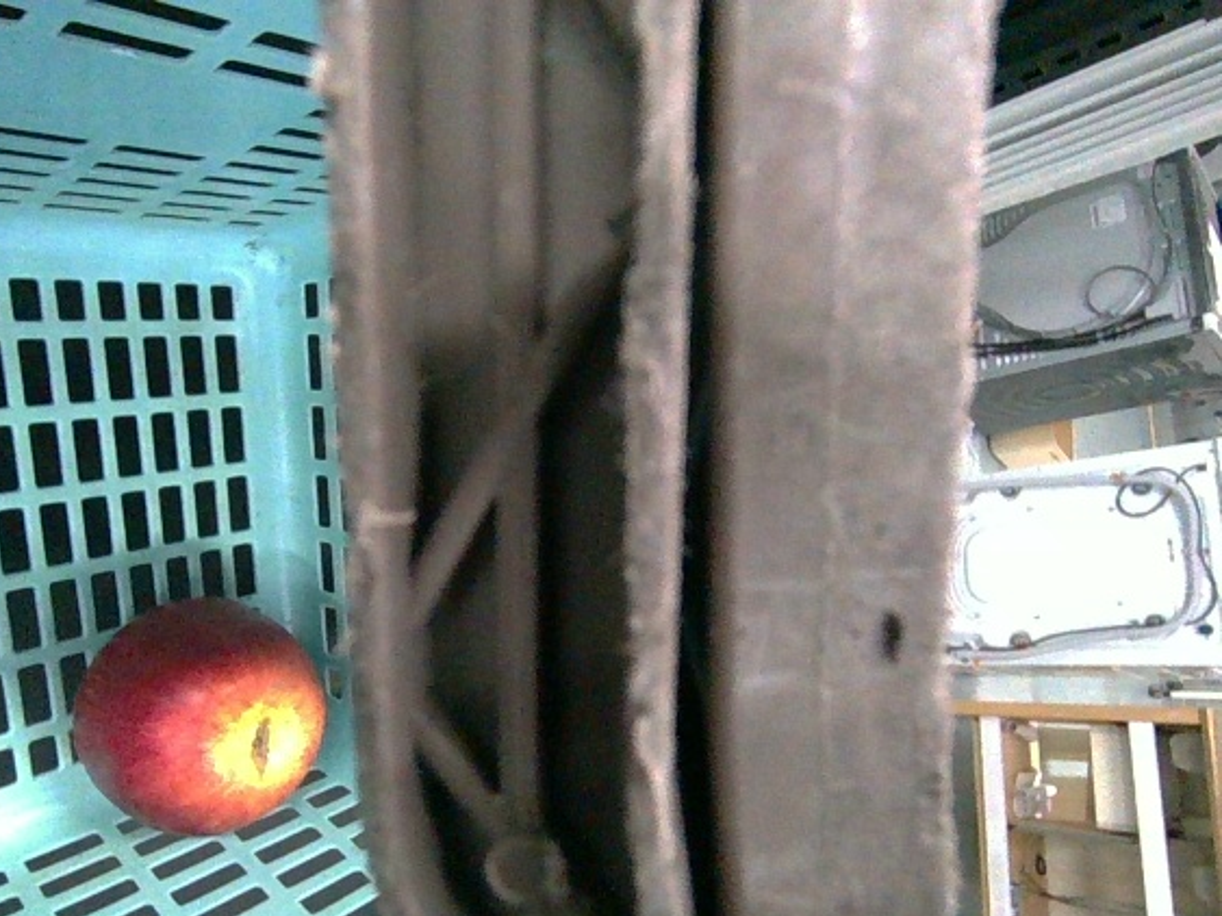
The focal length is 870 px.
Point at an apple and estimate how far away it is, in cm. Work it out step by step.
Position in the image: (198, 719)
Endpoints: (118, 634), (284, 800)
Size in the image = √((284 − 118)² + (800 − 634)²) = 235 px
Real size ≈ 7.3 cm
Distance = focal length × real size / size in the image = 870 × 7.3 / 235 = 27.0 cm
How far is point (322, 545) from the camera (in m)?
0.329
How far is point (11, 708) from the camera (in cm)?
28.3
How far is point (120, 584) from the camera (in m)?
0.298
